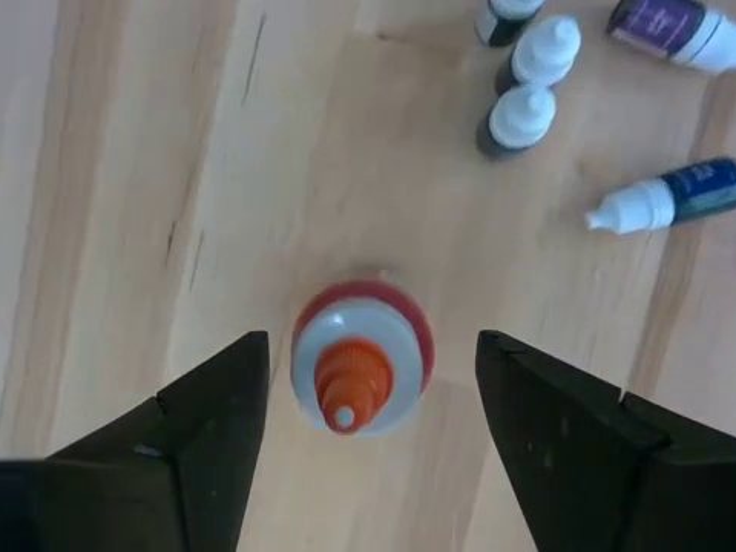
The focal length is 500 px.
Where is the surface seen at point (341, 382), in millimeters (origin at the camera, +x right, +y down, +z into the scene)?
(-5, 18, 86)

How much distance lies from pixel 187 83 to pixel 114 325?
103 mm

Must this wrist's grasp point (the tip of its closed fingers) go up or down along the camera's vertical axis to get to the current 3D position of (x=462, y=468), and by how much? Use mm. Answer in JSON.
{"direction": "down", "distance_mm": 57}

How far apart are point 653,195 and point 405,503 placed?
0.145m

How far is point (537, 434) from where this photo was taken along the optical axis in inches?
3.43

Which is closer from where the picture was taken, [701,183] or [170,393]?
[170,393]

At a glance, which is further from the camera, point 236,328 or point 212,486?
point 236,328

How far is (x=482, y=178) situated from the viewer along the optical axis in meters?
0.191

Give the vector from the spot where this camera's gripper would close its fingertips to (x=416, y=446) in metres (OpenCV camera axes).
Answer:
(0.015, 0.049, 0.088)

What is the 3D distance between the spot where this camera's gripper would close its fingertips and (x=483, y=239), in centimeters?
9.7

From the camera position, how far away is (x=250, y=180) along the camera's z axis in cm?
19.4

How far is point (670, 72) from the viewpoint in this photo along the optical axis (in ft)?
0.609

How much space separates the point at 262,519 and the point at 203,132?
15.9 cm

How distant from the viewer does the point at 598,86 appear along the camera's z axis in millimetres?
187

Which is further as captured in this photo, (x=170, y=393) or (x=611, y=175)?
(x=611, y=175)

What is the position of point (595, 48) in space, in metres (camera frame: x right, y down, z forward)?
(0.083, -0.083, 0.186)

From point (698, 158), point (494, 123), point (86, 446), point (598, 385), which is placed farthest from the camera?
point (698, 158)

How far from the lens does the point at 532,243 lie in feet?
0.627

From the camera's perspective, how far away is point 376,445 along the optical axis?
198mm

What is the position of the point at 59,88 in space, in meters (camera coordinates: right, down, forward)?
(-0.127, -0.077, 0.195)

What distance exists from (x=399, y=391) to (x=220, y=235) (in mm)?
122

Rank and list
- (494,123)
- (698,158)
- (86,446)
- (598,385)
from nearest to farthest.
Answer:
(86,446), (598,385), (494,123), (698,158)

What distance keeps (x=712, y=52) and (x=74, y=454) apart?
0.211m

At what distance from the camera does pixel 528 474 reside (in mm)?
90

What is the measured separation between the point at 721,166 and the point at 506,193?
0.068m

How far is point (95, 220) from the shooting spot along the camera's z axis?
19.8cm

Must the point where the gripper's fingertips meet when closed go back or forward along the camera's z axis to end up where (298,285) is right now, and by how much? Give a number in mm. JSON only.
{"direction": "forward", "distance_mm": 86}
